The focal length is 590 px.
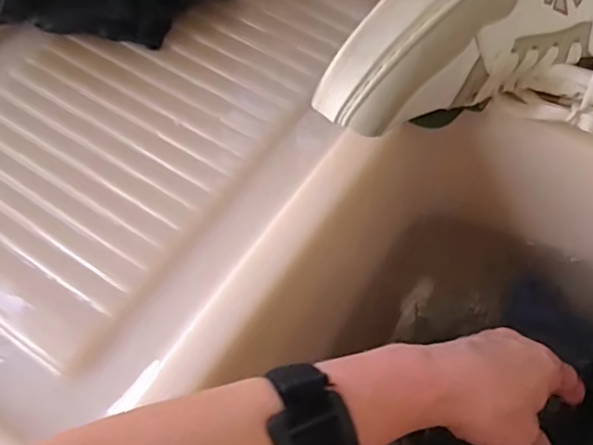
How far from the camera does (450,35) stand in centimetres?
33.1

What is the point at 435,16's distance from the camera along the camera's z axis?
32.5 centimetres

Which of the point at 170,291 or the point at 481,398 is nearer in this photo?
the point at 481,398

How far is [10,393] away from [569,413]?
388mm

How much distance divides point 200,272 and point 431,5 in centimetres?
21.9

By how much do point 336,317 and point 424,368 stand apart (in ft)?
0.61

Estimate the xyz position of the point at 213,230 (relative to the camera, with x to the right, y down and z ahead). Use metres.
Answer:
(-0.054, 0.006, 0.417)

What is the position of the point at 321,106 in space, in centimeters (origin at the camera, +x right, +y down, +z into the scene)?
(1.7, -6.8, 35.7)

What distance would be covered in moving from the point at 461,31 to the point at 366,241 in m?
0.18

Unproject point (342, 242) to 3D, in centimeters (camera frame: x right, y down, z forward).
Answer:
(3.7, 1.5, 43.8)

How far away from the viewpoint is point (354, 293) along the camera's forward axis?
47.2 centimetres

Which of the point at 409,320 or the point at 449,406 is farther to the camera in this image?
the point at 409,320

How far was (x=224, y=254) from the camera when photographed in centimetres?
41.4

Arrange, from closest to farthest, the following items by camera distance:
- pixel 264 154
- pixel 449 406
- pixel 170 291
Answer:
1. pixel 449 406
2. pixel 170 291
3. pixel 264 154

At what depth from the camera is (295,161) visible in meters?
0.46

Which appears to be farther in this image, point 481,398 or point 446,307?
point 446,307

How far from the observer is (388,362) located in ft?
0.93

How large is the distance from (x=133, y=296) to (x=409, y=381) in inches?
8.06

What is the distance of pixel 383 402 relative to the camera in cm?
26.8

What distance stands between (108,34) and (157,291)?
0.23 m

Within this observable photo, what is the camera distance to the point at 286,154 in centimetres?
45.3

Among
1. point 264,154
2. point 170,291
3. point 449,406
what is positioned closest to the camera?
point 449,406

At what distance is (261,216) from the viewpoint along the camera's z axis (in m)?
0.43
